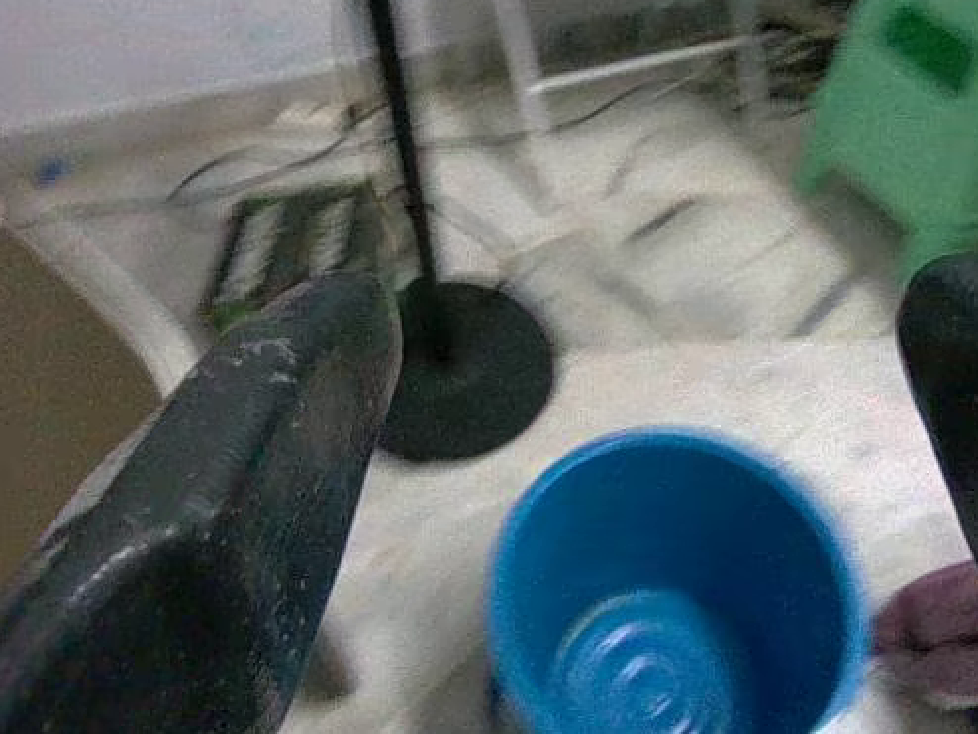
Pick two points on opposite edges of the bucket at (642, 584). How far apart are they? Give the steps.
Physical size ≈ 26.9 cm
Opposite edges: (488, 584), (858, 584)
Apparent size = 858 - 488 = 370 px
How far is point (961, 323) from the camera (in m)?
0.087
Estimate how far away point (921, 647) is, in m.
0.721
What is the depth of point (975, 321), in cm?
8.5
